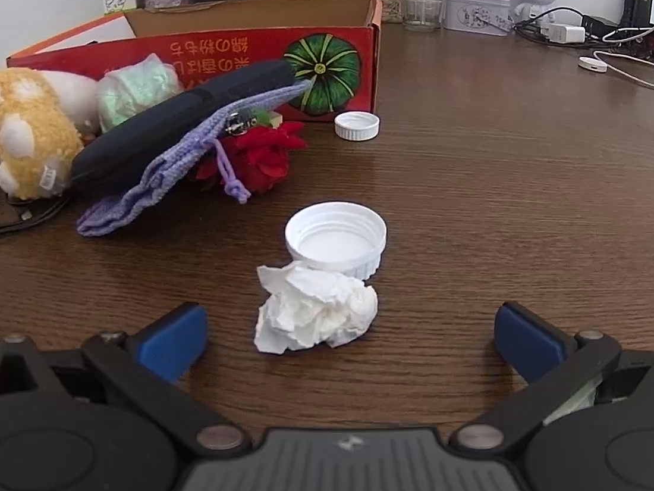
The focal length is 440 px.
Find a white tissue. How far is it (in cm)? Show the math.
Location: (310, 306)
Edge pixels: (261, 306), (376, 310)
Apparent size = √((376 − 261)² + (310 − 306)²) = 115 px
True size ≈ 4.1 cm
Depth = focal length × true size / apparent size = 440 × 4.1 / 115 = 15.7 cm
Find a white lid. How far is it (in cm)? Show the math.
Location: (352, 125)
Edge pixels: (335, 126), (379, 126)
Apparent size = 379 − 335 = 44 px
True size ≈ 2.9 cm
Depth = focal length × true size / apparent size = 440 × 2.9 / 44 = 29.0 cm
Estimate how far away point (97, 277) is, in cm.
17.7
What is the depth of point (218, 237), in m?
0.203
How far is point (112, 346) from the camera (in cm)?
7.9
